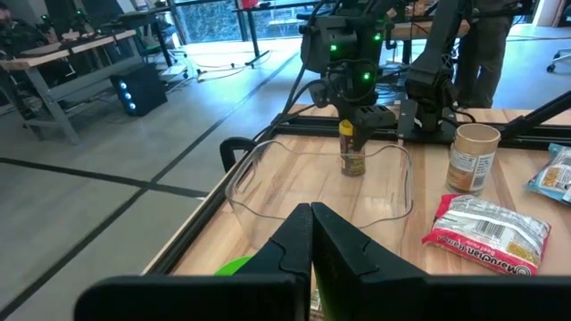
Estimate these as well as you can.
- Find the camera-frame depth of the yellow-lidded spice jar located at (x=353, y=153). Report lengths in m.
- That's 0.55 m.
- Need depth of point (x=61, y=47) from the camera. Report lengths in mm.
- It's 2820 mm away.
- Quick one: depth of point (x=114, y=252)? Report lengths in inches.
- 67 in.
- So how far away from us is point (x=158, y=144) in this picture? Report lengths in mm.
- It's roughly 2777 mm from the lens.
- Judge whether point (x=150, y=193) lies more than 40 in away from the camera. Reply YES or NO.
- YES
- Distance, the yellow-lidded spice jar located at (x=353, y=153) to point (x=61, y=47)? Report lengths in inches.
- Straight line: 136 in.
